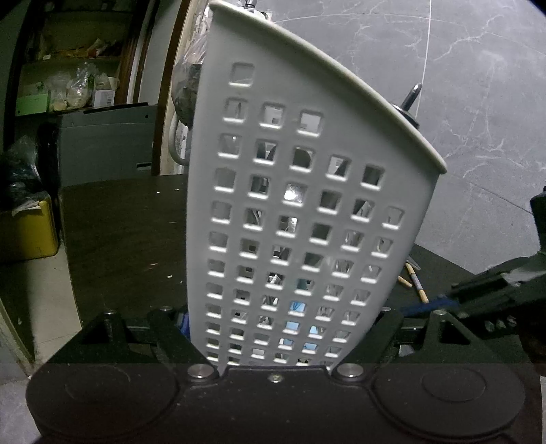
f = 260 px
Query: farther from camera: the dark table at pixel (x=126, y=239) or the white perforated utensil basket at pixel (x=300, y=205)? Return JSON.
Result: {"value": "dark table"}
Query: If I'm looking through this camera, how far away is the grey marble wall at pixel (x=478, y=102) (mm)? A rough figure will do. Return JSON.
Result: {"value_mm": 289}
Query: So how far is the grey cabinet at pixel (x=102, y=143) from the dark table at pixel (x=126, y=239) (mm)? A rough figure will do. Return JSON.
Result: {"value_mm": 890}
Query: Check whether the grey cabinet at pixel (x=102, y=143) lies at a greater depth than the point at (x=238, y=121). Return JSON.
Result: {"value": true}
